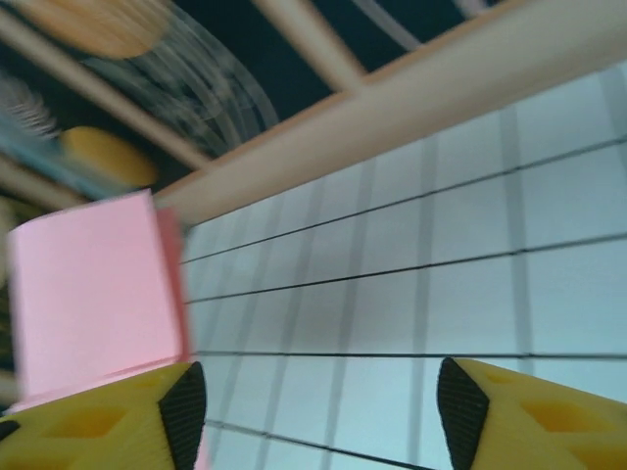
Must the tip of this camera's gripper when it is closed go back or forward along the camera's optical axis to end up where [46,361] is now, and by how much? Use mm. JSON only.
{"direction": "forward", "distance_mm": 127}

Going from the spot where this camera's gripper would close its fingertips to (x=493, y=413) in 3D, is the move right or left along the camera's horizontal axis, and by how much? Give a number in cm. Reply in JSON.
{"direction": "right", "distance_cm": 2.9}

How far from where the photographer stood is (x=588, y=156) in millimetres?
371

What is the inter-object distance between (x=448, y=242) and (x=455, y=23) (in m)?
0.236

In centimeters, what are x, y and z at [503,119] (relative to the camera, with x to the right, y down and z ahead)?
(22.7, -14.2, 45.8)

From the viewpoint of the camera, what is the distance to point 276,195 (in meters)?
0.728

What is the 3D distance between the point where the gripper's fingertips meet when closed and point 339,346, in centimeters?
38.4

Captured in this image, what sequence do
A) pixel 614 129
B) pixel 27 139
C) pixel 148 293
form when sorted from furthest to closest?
pixel 27 139
pixel 614 129
pixel 148 293

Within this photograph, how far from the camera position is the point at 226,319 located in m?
0.647

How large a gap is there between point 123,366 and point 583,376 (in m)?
0.326

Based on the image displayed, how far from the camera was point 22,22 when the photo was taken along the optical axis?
0.520m

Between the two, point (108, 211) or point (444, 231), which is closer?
point (108, 211)

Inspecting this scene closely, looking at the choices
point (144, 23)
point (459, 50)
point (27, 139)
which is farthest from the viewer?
point (27, 139)

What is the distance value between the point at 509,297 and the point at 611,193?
127 millimetres

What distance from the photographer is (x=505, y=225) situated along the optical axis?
1.294ft

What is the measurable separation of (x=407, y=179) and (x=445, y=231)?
0.109 metres

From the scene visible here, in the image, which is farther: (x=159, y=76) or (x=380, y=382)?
(x=159, y=76)

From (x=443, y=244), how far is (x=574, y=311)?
0.480 ft

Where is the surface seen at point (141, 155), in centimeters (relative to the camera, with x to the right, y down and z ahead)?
(-33.0, -16.1, 74.0)

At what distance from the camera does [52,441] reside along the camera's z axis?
0.060 metres

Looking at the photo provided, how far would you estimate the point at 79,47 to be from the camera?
1.765 ft

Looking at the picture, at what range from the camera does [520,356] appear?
329mm

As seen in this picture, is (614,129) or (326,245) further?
(326,245)

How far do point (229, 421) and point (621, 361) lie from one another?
45.1cm

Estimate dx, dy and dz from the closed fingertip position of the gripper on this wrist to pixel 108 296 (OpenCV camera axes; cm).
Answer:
(-12.0, -0.1, 12.9)

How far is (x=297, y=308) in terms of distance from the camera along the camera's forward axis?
0.544 meters

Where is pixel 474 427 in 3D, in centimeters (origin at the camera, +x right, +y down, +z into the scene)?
(3.1, 3.6, 7.3)
